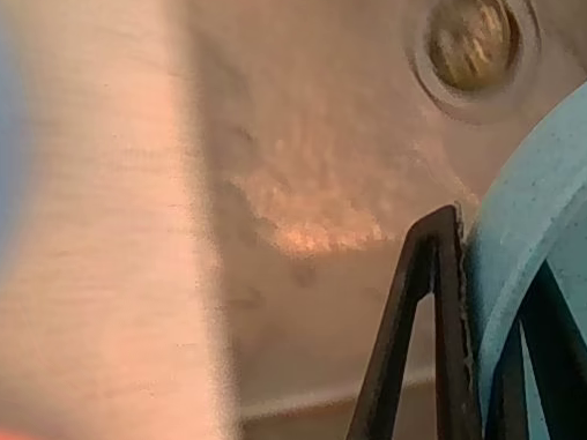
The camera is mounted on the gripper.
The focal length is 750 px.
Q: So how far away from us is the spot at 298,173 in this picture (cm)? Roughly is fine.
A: 57
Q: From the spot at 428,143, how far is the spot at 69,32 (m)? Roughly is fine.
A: 0.34
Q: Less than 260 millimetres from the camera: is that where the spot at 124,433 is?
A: no
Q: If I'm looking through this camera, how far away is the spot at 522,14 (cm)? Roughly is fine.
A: 60
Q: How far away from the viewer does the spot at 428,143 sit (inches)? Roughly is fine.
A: 23
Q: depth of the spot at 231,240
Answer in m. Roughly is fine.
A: 0.56
